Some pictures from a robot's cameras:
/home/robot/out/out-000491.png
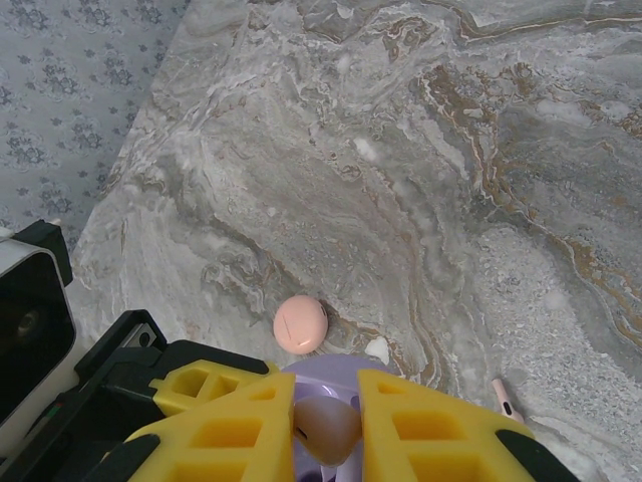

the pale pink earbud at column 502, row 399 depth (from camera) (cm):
24.2
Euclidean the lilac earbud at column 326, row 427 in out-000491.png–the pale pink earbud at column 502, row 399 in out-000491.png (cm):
19.4
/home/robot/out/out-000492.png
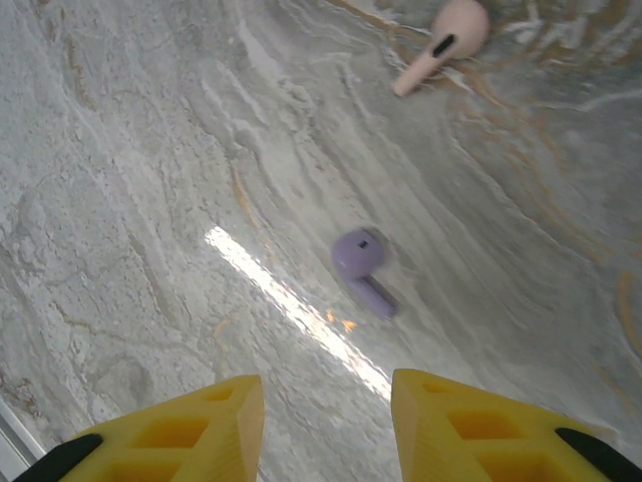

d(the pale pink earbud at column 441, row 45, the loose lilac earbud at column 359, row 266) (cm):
7.1
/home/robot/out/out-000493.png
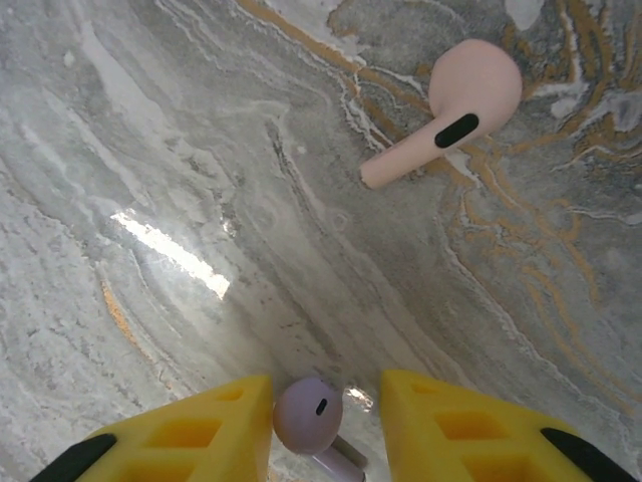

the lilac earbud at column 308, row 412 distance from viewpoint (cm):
8.7
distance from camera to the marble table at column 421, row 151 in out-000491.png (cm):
33.2
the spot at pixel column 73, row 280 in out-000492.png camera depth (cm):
18.7
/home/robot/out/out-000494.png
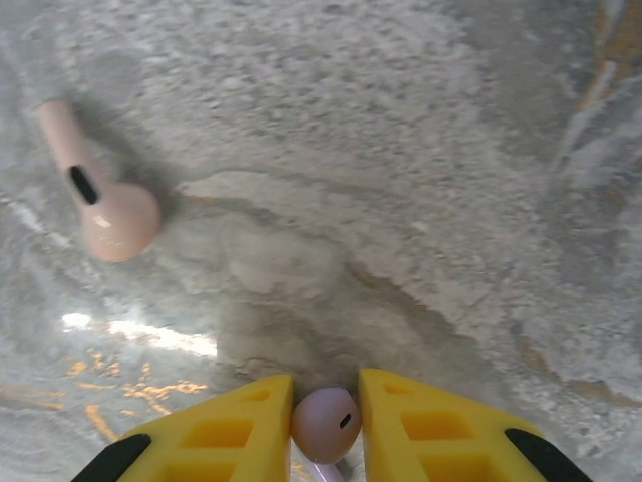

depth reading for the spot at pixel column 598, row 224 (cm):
8.4
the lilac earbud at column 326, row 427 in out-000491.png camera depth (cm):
9.2
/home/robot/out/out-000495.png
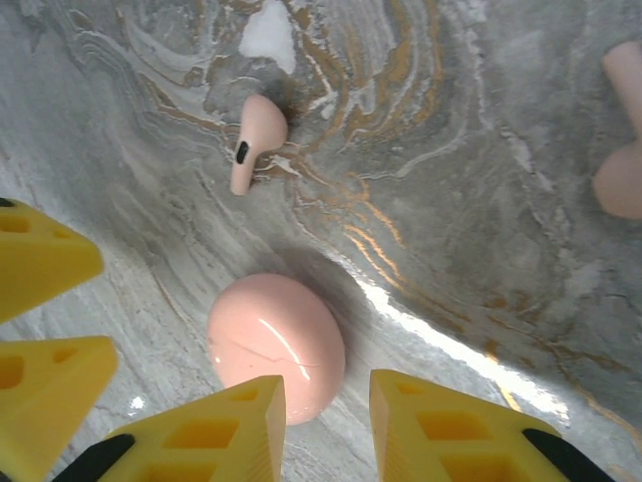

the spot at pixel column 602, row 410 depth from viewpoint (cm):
9.2
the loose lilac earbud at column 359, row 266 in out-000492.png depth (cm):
13.2
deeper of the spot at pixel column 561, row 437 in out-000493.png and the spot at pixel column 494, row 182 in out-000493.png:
spot at pixel column 494, row 182 in out-000493.png
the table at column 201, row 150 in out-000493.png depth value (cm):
8.5
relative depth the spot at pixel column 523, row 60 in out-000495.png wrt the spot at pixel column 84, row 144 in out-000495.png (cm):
-8.9
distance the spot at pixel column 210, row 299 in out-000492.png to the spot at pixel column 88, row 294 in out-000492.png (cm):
6.8
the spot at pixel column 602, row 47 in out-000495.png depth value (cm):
7.7
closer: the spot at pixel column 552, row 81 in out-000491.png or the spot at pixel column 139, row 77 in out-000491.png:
spot at pixel column 552, row 81 in out-000491.png
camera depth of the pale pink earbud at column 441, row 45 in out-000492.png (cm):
11.2
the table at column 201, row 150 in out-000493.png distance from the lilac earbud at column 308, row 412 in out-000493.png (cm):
6.2
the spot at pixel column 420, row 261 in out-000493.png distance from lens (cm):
8.6
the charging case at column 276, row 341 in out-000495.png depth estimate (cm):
11.2
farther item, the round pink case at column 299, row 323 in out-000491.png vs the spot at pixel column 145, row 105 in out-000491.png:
spot at pixel column 145, row 105 in out-000491.png
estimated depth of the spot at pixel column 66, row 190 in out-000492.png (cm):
18.3
